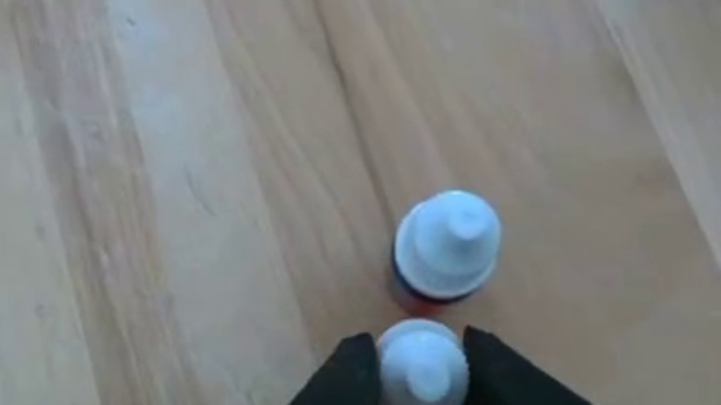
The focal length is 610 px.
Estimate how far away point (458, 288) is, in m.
0.10
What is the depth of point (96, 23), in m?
0.15
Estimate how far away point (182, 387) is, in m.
0.13
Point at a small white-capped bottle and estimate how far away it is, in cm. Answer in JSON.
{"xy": [449, 232], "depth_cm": 9.3}
